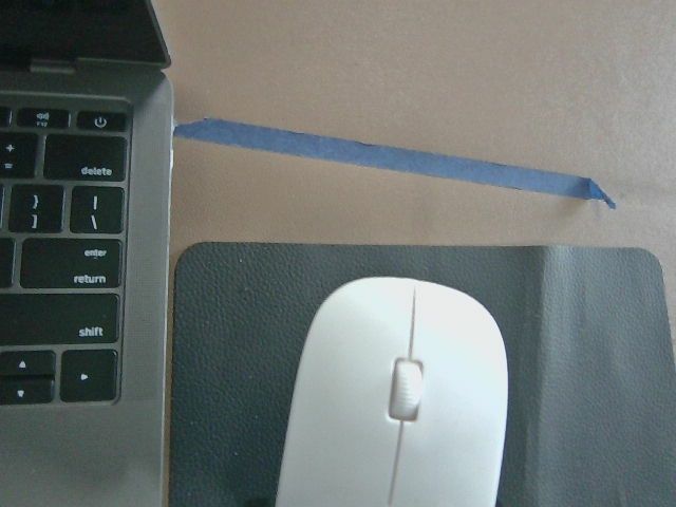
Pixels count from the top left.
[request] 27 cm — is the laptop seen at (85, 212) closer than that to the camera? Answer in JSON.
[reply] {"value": true}
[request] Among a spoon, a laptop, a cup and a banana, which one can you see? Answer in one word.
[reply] Laptop
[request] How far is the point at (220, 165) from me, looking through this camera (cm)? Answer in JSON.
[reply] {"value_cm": 19.0}
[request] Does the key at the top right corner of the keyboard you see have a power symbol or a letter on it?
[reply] It has a power symbol on it.
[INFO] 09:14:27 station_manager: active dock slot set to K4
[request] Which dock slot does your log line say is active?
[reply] The active dock slot is K4.
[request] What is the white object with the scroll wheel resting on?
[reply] a dark mouse pad
